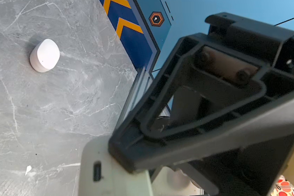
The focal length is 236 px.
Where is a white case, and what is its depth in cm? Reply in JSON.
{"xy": [45, 55], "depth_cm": 39.4}
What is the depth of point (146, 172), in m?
0.084
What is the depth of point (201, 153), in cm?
8.8
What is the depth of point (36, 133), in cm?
36.7
